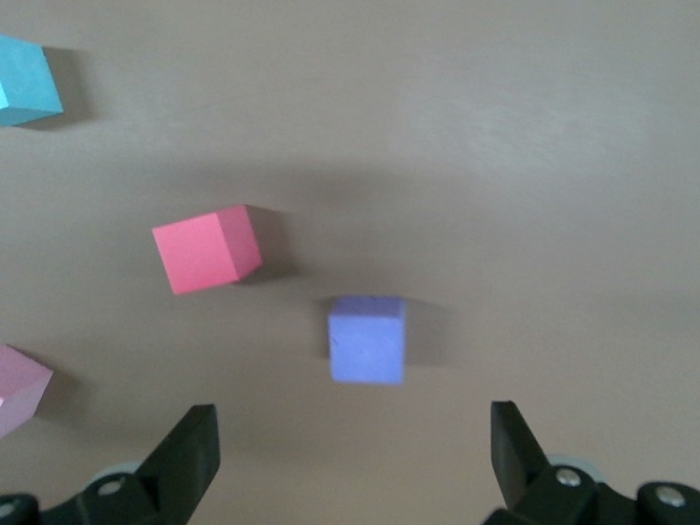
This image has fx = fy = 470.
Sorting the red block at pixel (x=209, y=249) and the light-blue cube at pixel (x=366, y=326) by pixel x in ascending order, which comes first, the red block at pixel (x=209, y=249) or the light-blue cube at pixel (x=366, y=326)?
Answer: The red block.
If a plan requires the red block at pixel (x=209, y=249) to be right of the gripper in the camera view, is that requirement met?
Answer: No.
